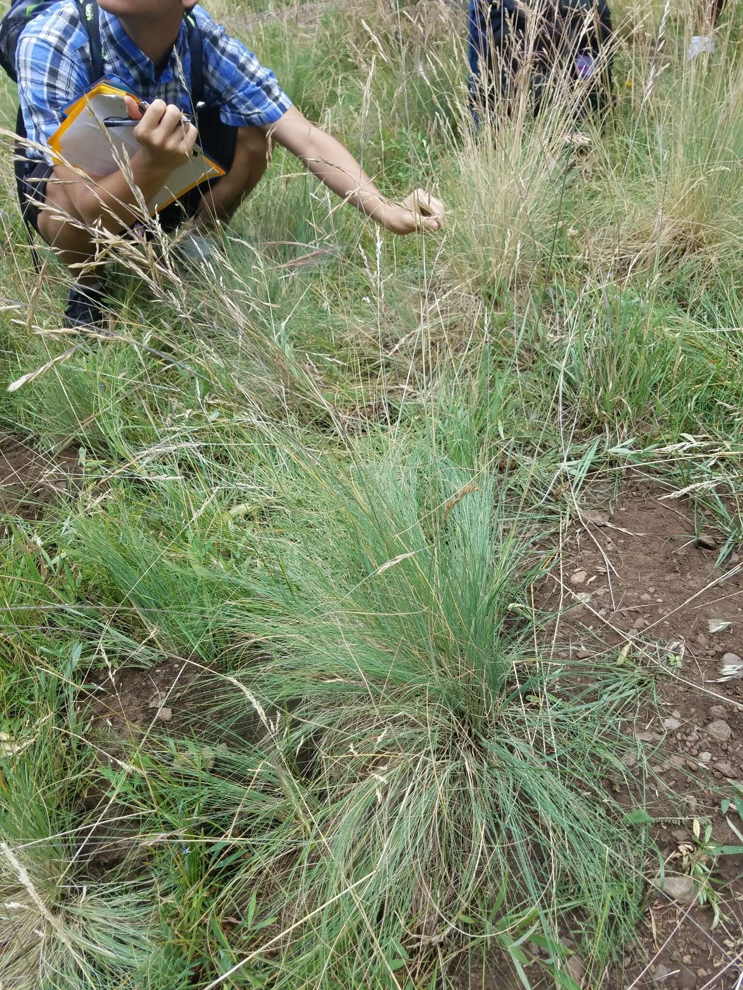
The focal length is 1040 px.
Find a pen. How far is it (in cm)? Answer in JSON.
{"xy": [143, 111], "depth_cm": 165.9}
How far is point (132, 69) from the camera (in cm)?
170.1
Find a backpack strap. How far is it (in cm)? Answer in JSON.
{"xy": [195, 60], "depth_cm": 173.9}
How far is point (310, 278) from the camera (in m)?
1.855
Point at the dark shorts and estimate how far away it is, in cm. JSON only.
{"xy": [171, 214], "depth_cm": 197.2}
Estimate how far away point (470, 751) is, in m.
1.152
